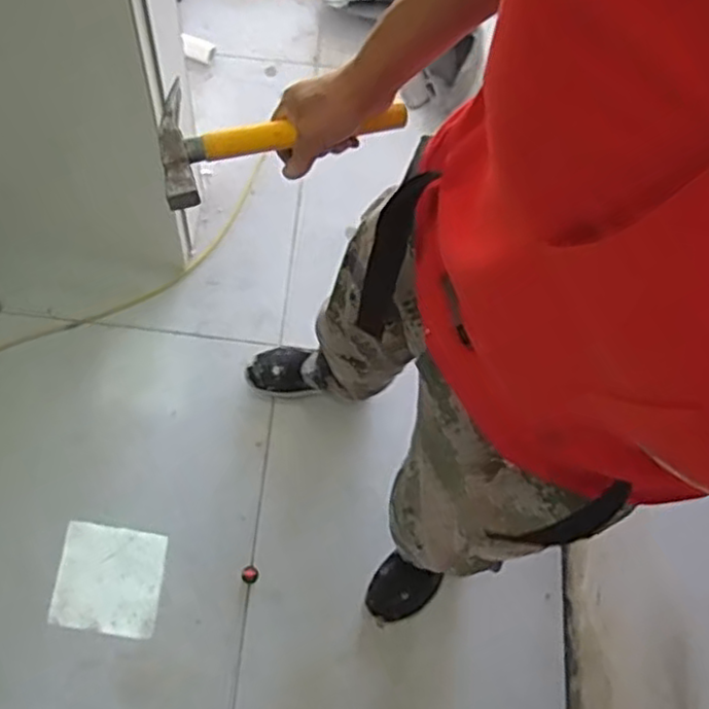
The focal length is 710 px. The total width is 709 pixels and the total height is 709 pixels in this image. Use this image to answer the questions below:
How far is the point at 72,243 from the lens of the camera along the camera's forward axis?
64.33 inches

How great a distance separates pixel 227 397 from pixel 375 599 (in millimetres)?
491

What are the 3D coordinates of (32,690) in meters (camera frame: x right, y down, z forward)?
(-0.588, 0.609, 1.276)

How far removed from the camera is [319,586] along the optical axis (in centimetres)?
138.9

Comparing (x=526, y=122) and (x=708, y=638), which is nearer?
(x=526, y=122)

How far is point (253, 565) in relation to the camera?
1394mm

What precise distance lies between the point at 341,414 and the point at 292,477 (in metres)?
0.163

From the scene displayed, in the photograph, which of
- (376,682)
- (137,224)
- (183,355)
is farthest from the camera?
(137,224)

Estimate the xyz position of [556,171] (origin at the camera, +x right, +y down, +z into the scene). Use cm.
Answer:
(8.2, -7.7, 30.6)

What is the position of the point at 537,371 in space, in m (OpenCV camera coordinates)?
(0.098, 0.008, 0.408)

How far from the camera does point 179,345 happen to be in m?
1.529

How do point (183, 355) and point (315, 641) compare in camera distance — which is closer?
point (315, 641)

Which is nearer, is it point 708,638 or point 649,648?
point 708,638

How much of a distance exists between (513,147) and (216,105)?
162.1 centimetres

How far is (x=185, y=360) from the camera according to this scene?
1.521m

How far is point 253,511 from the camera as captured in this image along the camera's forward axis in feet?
4.689

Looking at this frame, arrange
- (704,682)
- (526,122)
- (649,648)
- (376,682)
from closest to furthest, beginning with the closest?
(526,122) < (704,682) < (649,648) < (376,682)

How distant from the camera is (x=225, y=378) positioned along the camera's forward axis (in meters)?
1.519

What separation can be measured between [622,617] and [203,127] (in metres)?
1.393

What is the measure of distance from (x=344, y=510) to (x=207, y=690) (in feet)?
1.341

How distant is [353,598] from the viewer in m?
1.387

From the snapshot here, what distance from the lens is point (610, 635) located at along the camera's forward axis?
4.094 ft

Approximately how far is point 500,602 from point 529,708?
0.176m
